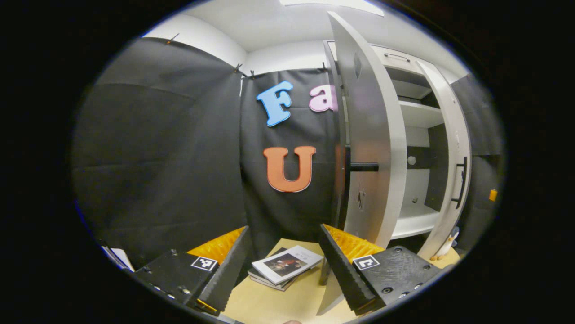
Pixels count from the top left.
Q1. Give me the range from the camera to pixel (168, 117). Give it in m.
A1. It's roughly 0.437 meters from the lens.

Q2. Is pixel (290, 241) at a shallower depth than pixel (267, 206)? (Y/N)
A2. Y

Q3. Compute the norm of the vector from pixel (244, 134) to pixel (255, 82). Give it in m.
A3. I'd say 0.477 meters.

